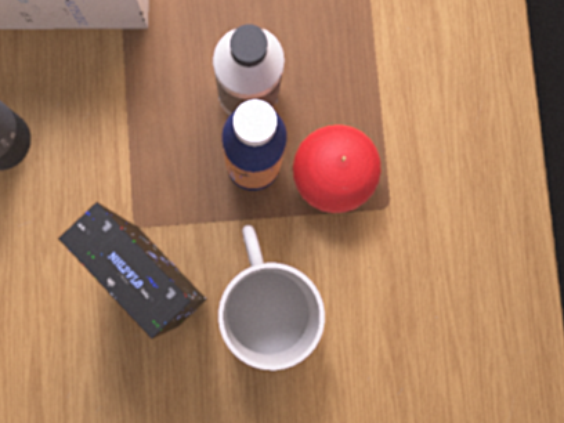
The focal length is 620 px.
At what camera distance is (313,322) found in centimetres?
53.5

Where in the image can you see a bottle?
[248, 68]

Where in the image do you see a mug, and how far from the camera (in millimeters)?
(270, 313), 576 millimeters

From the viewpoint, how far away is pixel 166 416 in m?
0.562

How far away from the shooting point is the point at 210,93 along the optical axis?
603 millimetres

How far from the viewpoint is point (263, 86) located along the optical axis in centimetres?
51.7

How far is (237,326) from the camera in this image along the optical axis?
1.877ft

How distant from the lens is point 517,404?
22.91 inches
